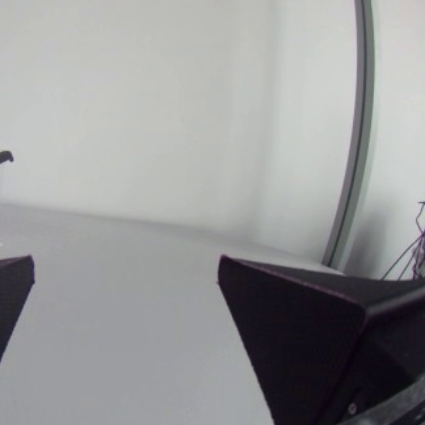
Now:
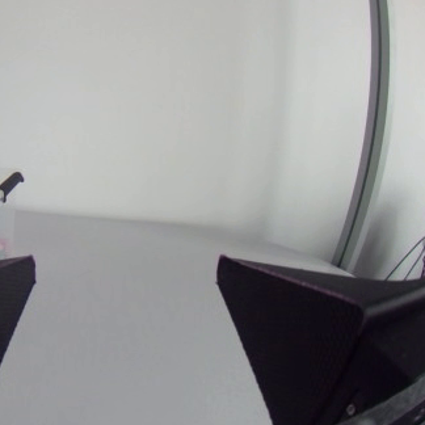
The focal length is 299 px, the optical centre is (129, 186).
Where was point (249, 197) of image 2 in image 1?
[237, 199]
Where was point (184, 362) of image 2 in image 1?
[173, 343]
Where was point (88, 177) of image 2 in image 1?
[76, 173]
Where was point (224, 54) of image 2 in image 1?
[215, 57]
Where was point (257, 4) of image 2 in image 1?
[247, 12]
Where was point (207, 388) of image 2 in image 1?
[200, 370]
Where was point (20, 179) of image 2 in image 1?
[9, 157]
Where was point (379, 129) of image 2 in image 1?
[365, 126]
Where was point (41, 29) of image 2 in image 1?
[39, 26]
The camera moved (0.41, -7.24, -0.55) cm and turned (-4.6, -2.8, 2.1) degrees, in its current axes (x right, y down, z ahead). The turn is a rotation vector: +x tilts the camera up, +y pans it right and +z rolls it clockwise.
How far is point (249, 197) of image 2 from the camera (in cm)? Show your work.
In image 1: (237, 199)
Lens distortion: too large to triangulate
Estimated depth ≈ 80.5 cm
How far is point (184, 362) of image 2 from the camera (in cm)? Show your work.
In image 1: (173, 343)
Lens distortion: too large to triangulate
Estimated depth ≈ 35.0 cm
